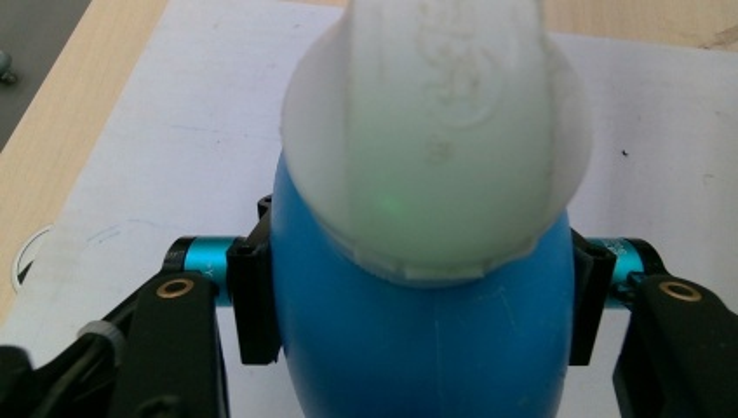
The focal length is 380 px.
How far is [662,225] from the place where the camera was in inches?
8.80

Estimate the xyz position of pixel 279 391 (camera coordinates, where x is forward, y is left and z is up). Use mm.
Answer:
(203, 48, -98)

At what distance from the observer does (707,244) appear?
218 mm

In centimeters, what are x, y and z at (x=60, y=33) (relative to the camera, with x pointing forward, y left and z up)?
(117.1, 96.5, 54.6)

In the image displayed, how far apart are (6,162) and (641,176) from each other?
0.449 meters

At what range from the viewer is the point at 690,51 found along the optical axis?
26.4 cm

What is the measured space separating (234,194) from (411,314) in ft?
0.675

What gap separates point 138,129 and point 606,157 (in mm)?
317

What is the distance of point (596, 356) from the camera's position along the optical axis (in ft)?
0.660

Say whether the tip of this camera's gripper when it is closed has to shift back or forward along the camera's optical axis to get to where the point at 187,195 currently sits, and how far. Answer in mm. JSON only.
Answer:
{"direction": "forward", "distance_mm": 132}

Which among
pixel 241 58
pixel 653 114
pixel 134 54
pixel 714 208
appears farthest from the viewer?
pixel 134 54

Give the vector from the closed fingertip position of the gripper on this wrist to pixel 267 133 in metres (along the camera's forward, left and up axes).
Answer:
(0.145, 0.080, 0.059)

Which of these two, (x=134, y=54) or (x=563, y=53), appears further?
(x=134, y=54)

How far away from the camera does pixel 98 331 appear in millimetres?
67

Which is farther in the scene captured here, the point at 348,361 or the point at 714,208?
the point at 714,208

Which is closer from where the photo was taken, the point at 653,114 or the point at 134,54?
the point at 653,114

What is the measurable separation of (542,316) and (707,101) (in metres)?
0.282

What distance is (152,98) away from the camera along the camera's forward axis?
275 millimetres

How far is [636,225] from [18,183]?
42.5cm

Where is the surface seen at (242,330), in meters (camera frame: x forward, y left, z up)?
(0.083, 0.028, -0.027)

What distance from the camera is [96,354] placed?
0.064 m

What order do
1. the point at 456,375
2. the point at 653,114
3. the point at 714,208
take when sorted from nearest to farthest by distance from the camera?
the point at 456,375 → the point at 714,208 → the point at 653,114

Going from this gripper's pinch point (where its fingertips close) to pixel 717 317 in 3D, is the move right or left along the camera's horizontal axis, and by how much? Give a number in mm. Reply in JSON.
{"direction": "right", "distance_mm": 50}

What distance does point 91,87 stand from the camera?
0.305 metres

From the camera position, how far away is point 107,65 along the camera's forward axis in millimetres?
312

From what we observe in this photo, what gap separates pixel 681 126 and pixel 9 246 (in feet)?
1.516

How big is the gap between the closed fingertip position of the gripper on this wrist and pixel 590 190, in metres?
0.176
